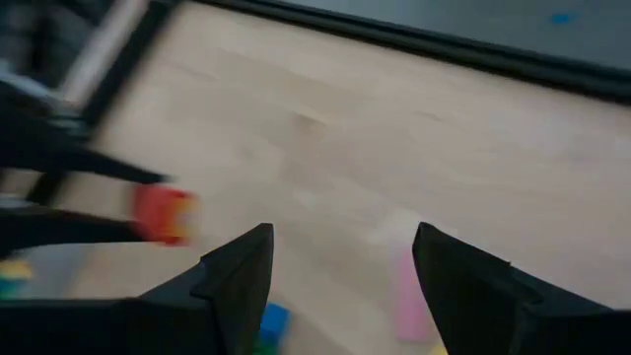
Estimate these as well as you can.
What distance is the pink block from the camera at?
0.275 metres

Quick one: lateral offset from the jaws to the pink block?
0.072 metres to the right

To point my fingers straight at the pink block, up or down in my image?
down

